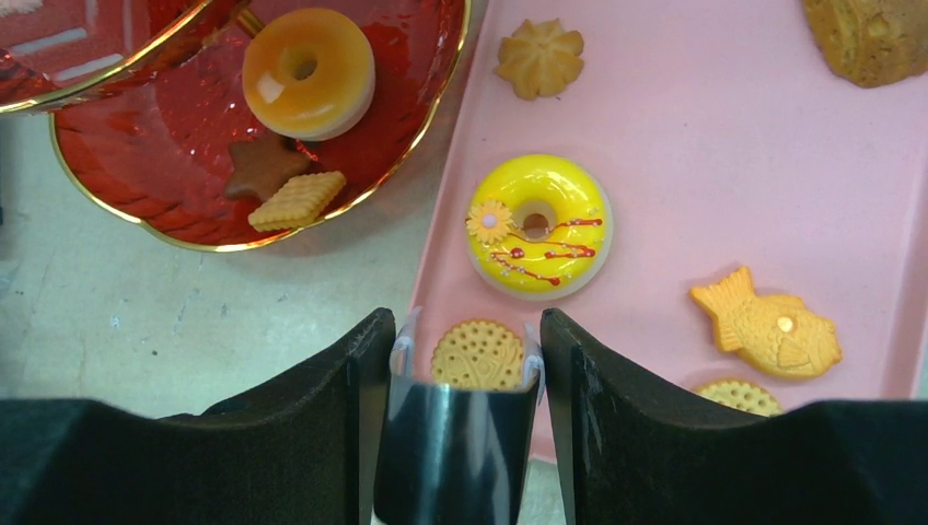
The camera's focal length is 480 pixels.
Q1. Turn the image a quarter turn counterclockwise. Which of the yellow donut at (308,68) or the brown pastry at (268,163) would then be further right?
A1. The brown pastry.

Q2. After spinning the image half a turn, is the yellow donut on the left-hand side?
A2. No.

